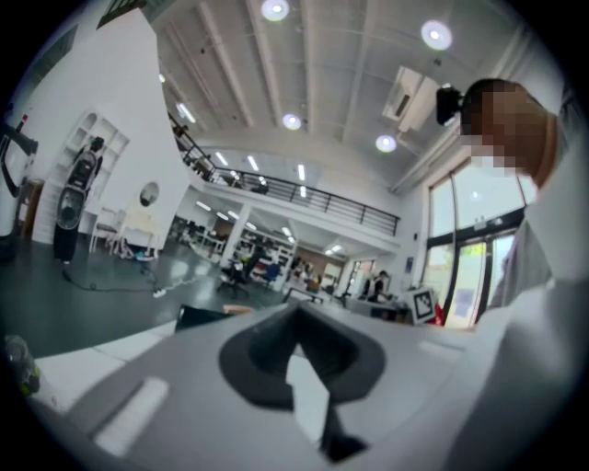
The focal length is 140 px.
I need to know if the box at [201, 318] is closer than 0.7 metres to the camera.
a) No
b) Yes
b)
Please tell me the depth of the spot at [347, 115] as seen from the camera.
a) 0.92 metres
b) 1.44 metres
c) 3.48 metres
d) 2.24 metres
c)
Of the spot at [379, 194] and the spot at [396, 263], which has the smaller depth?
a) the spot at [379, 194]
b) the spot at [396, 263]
b)
